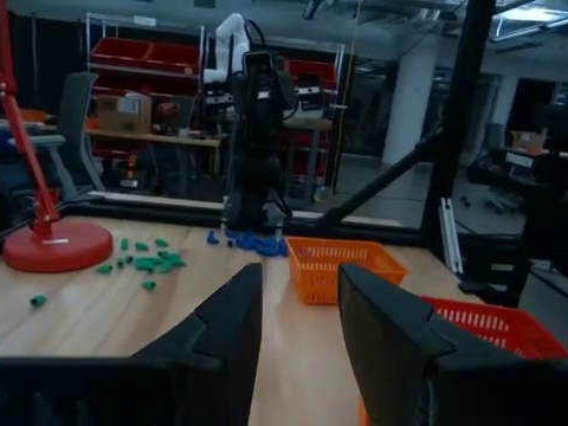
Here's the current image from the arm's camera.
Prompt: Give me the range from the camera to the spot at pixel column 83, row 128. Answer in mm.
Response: Estimated at 2091mm.

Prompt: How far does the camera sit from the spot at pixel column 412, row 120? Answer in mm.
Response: 4460mm, roughly.

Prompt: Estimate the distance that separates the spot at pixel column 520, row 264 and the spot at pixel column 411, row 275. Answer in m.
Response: About 0.302m.

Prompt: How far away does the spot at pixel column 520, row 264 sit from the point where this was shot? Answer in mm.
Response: Maybe 789mm.

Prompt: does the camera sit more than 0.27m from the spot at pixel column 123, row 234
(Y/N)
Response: Y

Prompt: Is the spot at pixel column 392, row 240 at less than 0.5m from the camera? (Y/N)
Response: N

